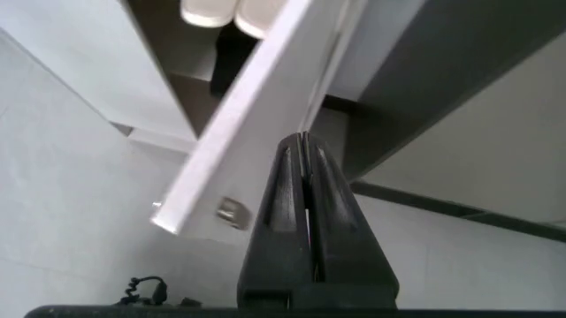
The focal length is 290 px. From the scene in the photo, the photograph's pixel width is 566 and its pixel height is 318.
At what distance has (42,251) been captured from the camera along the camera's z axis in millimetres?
874

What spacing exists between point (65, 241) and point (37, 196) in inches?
6.75

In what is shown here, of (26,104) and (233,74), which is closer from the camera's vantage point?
(233,74)

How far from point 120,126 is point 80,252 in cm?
40.8

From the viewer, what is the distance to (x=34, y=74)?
973mm

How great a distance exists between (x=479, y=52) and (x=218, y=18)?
1.143 feet

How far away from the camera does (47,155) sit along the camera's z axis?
927 mm

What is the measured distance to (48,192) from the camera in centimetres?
91.1

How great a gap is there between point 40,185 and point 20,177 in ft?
0.22

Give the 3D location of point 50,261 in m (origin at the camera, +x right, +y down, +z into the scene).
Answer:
(-0.690, 0.313, 0.868)

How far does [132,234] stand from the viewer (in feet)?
2.92

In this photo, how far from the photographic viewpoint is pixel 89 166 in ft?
3.06

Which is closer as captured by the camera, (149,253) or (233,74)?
(233,74)

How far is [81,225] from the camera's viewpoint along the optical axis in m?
0.89

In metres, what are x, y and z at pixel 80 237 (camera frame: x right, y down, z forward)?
(-0.612, 0.246, 0.886)

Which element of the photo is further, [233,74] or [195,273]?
[195,273]

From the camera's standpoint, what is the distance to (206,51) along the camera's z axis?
2.158 ft
